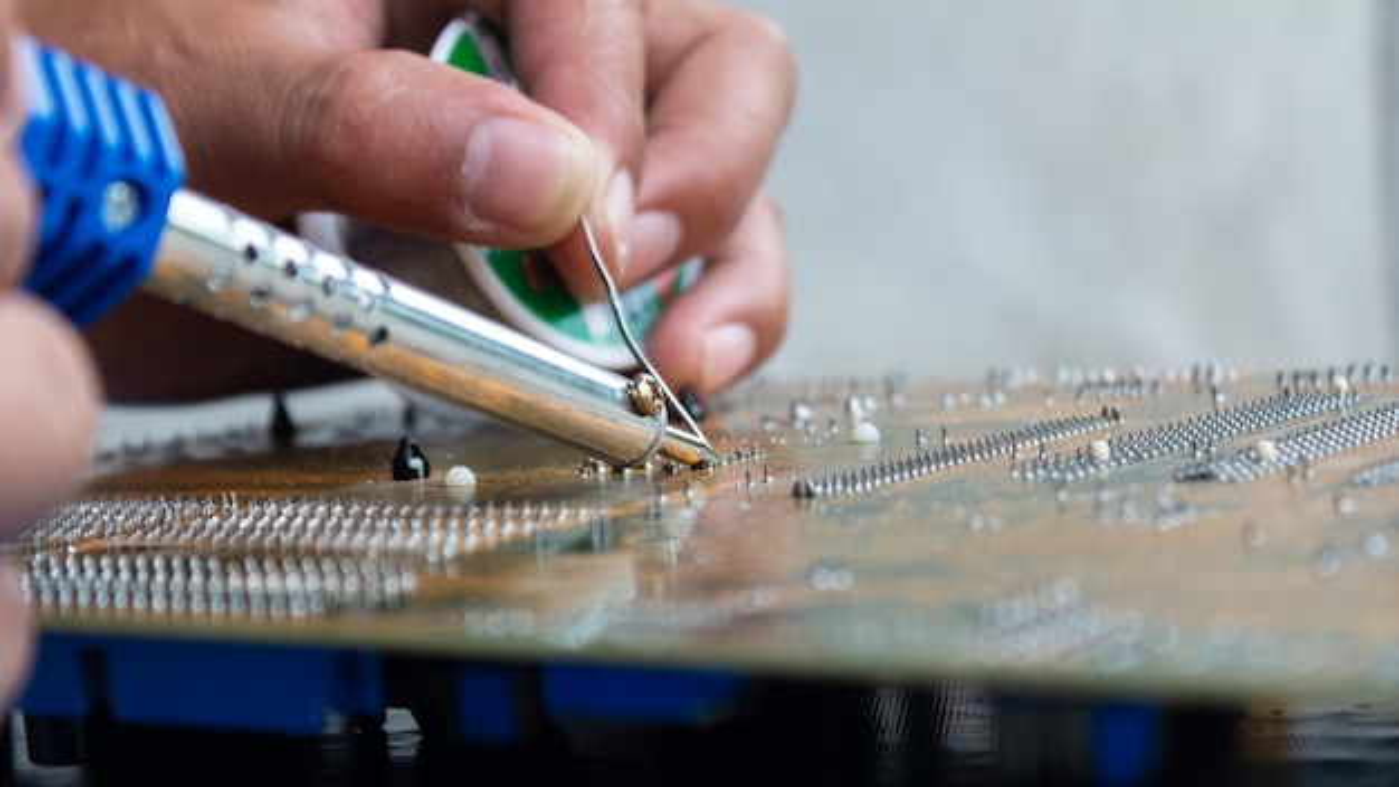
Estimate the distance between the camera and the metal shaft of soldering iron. The camera is separated from the metal shaft of soldering iron by 31.9 cm.
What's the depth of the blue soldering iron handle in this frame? Measured from the camera, the blue soldering iron handle is 27.2 cm away.
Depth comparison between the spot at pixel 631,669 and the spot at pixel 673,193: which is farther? When the spot at pixel 631,669 and the spot at pixel 673,193 are compared by camera distance, the farther is the spot at pixel 673,193.
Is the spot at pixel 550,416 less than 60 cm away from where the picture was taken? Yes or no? yes
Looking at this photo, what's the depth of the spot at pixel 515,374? In this image, the depth of the spot at pixel 515,374 is roughly 33.2 cm.
